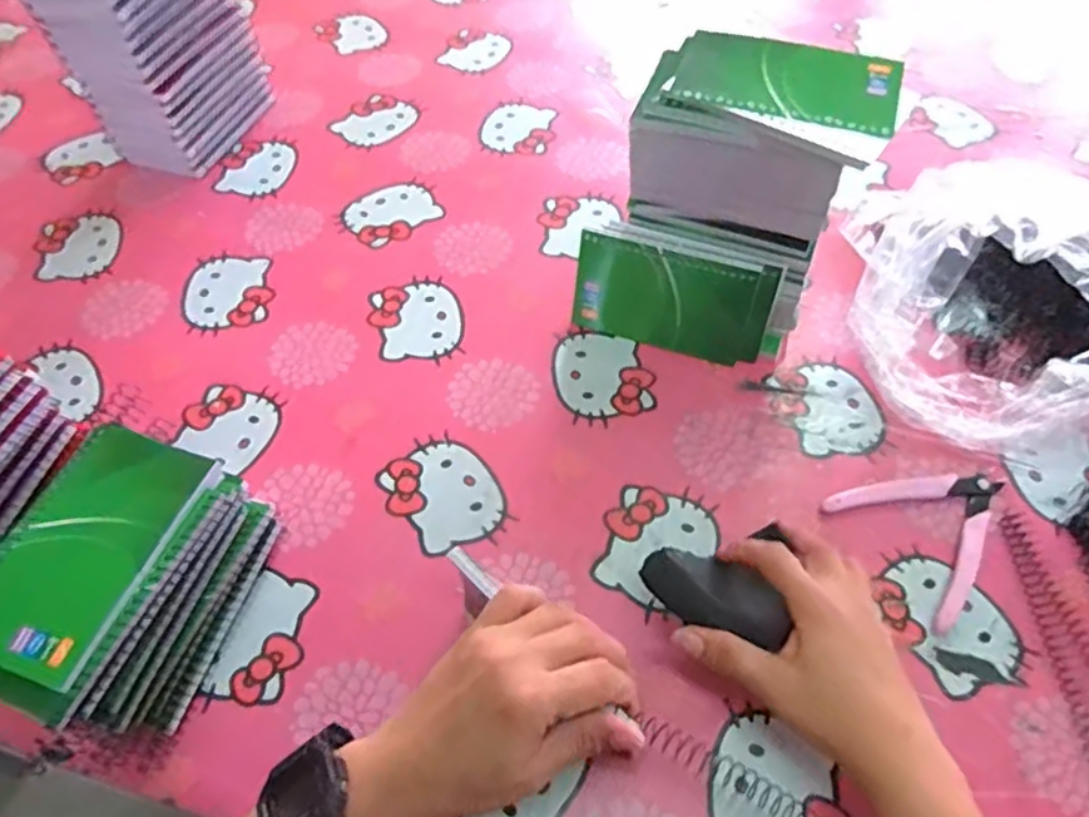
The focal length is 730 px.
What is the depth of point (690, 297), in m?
0.535
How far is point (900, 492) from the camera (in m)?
0.465
